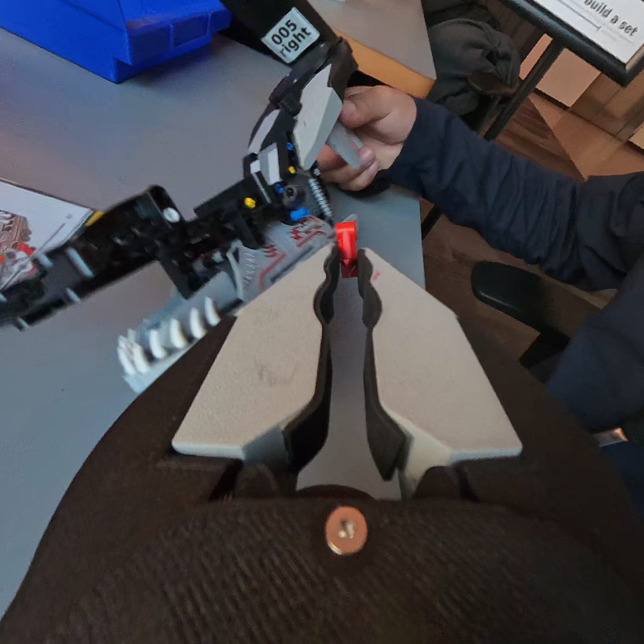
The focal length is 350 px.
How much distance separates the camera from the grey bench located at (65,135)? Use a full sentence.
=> From where the picture was taken, the grey bench located at (65,135) is about 25.9 cm away.
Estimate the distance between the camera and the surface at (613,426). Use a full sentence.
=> Judging by eye, the surface at (613,426) is 22.6 cm from the camera.
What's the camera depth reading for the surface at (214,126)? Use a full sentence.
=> The range from the camera to the surface at (214,126) is 32.7 cm.
